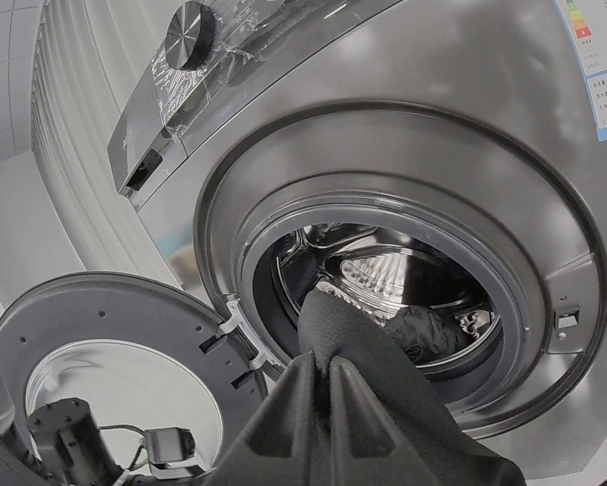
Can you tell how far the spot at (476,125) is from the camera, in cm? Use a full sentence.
From where the picture was taken, the spot at (476,125) is about 12.0 centimetres away.
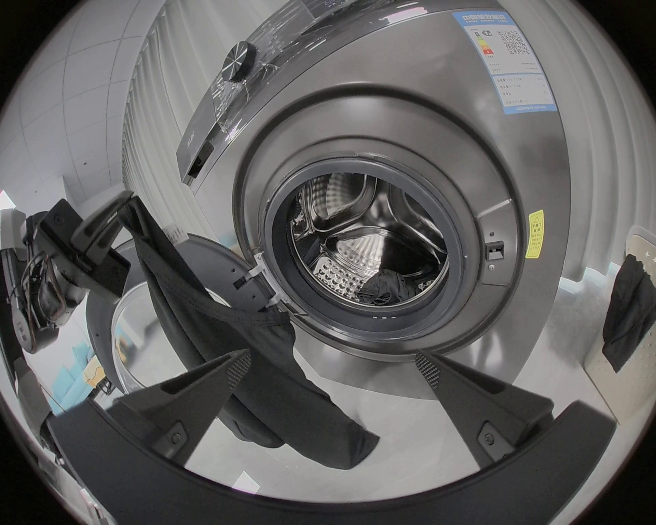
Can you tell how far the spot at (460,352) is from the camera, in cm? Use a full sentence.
From where the picture was taken, the spot at (460,352) is about 24.3 centimetres away.
